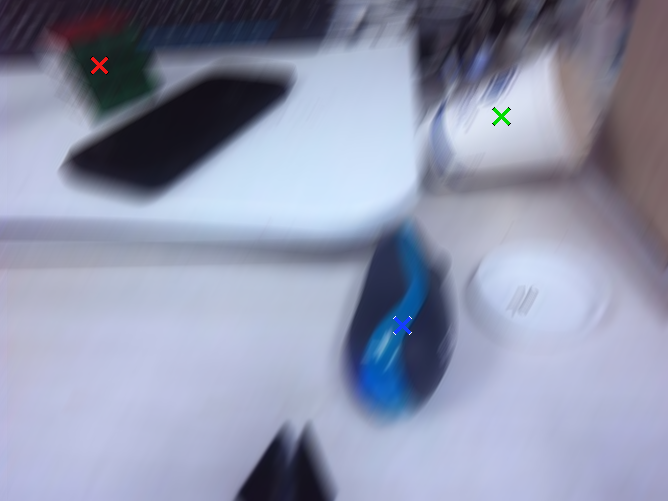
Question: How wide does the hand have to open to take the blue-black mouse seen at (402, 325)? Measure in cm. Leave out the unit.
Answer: 4.5

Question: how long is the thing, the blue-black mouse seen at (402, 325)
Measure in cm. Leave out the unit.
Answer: 7.9

